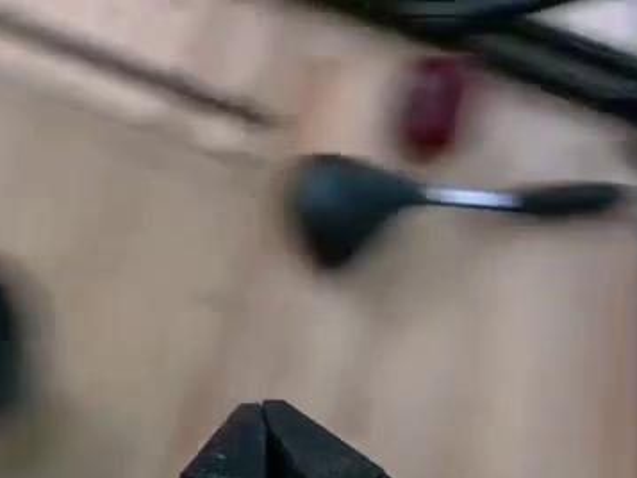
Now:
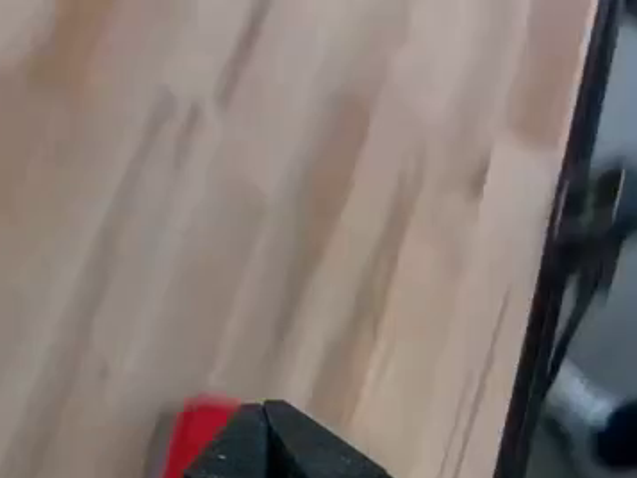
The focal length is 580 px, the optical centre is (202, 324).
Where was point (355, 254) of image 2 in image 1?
out of view
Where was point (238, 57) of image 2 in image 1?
hidden
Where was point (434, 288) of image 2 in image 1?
out of view
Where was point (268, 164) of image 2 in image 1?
out of view
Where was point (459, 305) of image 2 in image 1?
out of view
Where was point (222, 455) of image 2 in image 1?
on the gripper
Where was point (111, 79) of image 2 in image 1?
out of view
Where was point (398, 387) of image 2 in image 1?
out of view
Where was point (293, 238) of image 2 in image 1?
out of view
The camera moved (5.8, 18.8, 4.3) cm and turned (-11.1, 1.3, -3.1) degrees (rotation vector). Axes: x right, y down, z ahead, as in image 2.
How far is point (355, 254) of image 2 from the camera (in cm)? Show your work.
Same point in image 1: out of view, so can't triangulate
Depth ≈ 35.6 cm
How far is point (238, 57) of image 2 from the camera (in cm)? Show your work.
Same point in image 1: hidden, so can't triangulate
Depth ≈ 36.2 cm
